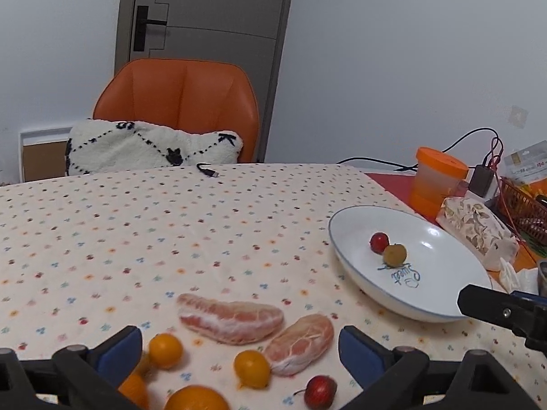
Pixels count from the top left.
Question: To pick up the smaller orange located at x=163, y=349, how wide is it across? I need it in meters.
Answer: 0.024m.

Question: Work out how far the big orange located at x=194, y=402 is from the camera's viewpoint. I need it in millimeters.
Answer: 175mm.

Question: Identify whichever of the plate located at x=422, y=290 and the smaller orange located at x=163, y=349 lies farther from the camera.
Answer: The plate.

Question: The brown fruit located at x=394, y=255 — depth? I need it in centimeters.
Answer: 35.5cm.

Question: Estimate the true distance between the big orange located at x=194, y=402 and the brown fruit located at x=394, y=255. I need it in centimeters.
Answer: 28.0cm.

